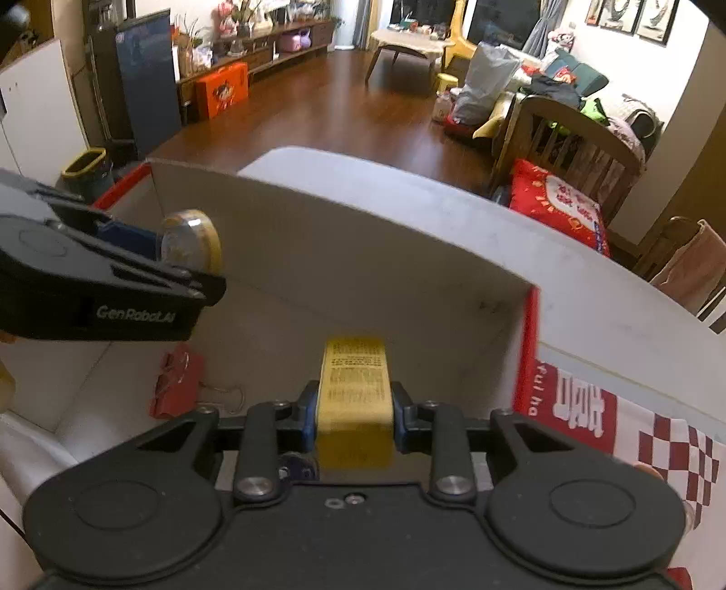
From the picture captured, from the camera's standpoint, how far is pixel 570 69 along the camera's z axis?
197.2 cm

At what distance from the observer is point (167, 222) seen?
17.4 cm

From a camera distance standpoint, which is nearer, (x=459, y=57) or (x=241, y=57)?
(x=241, y=57)

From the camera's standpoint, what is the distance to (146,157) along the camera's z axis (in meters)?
1.614

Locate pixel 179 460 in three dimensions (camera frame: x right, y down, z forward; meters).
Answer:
(-0.038, 0.032, 0.060)

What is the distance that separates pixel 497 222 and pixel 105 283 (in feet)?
1.278

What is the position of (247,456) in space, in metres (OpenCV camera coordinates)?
(-0.024, 0.032, 0.067)

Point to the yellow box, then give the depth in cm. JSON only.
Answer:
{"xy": [354, 399], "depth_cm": 11.5}

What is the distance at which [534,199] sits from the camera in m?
0.784

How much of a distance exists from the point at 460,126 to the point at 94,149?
88.45 inches

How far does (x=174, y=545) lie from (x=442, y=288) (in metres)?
0.185

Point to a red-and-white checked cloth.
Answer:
[657,449]

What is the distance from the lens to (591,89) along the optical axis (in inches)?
63.94

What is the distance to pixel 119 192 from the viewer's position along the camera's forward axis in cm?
18.3

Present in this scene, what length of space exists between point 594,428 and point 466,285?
19.4 centimetres

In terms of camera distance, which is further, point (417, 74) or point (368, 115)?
point (417, 74)

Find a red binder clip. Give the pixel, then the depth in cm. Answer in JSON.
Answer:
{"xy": [175, 381], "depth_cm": 20.2}

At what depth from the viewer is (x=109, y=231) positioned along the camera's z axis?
14.4 cm

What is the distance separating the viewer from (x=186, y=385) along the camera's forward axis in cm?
20.7

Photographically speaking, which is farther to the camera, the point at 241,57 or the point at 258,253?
the point at 241,57
